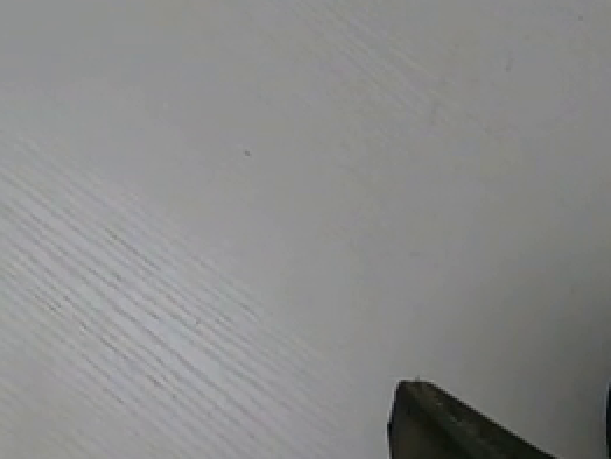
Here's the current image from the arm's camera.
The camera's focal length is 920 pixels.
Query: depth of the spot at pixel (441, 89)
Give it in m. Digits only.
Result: 0.492
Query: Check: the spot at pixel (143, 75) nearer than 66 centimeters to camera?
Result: yes
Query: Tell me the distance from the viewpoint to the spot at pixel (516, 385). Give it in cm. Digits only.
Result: 46.6
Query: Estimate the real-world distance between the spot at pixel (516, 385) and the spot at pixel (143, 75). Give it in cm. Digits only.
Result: 23.5
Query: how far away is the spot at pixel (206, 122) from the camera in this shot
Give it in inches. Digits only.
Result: 16.7
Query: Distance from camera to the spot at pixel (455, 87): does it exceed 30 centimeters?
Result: yes
